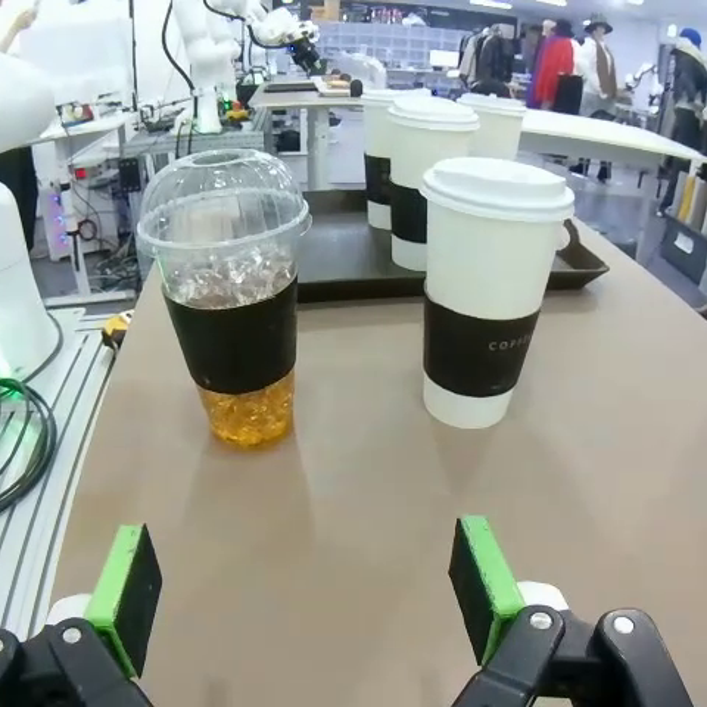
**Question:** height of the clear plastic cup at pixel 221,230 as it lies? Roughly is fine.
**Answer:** As it sits, the clear plastic cup at pixel 221,230 is 18 cm tall.

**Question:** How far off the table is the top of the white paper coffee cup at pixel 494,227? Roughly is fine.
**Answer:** Measured up from the table, the highest point of the white paper coffee cup at pixel 494,227 is at 17 cm.

